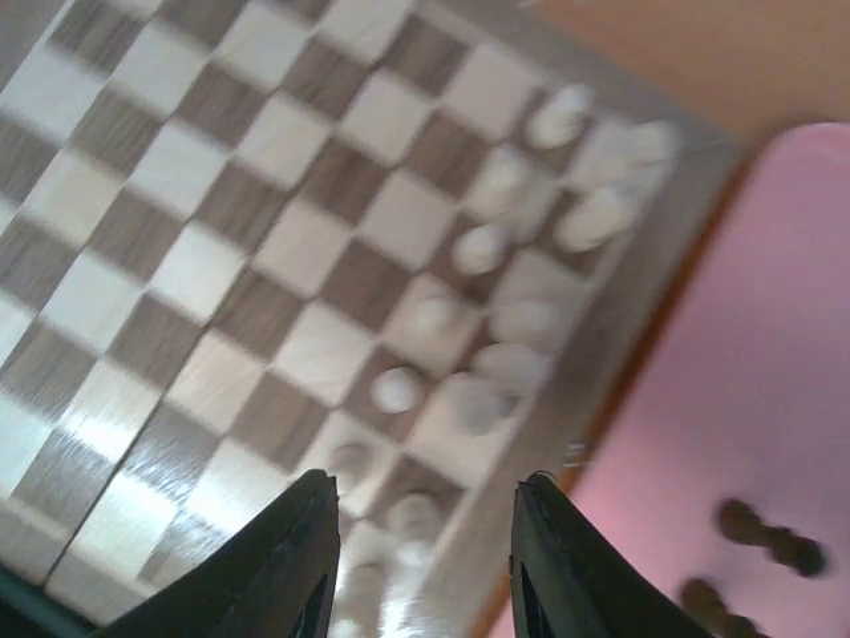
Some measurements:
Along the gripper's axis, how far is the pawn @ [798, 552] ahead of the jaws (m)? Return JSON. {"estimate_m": 0.057}
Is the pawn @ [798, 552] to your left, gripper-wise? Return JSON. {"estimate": false}
